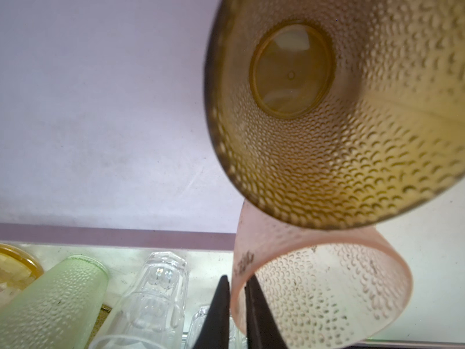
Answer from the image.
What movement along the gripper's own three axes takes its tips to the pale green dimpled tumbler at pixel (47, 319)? left 6 in; down 3 in; forward 1 in
